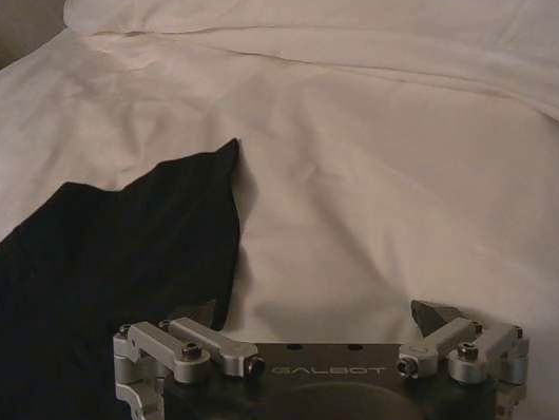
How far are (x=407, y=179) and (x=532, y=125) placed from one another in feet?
0.247

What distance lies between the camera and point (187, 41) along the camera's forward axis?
60.1cm

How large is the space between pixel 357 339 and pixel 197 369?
10.1cm

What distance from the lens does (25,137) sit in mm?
584

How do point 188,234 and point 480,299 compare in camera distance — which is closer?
point 480,299

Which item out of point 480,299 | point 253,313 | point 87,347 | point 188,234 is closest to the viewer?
point 480,299

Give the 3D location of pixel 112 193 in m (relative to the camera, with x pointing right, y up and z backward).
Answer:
(-0.147, 0.014, -0.368)

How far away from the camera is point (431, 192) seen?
231mm

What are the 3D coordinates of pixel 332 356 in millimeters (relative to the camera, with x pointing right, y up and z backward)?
(17, -47, -132)

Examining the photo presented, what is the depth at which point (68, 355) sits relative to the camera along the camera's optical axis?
25.7 centimetres

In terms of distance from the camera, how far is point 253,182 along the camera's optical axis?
0.306 m

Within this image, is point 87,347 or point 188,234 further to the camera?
point 188,234

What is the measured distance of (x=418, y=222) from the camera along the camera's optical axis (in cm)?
22.4

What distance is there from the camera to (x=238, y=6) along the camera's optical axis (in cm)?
44.3

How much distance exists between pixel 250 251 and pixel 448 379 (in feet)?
0.526

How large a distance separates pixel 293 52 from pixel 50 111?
419 mm

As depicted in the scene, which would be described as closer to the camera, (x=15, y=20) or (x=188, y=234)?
(x=188, y=234)

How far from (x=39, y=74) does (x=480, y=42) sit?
809mm

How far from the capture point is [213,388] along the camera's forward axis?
4.58 inches

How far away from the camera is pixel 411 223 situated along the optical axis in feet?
0.741

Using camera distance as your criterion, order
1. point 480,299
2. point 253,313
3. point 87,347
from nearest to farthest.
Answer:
point 480,299
point 253,313
point 87,347

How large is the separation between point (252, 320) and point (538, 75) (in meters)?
0.213

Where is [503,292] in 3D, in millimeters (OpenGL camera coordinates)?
(101, -38, -182)
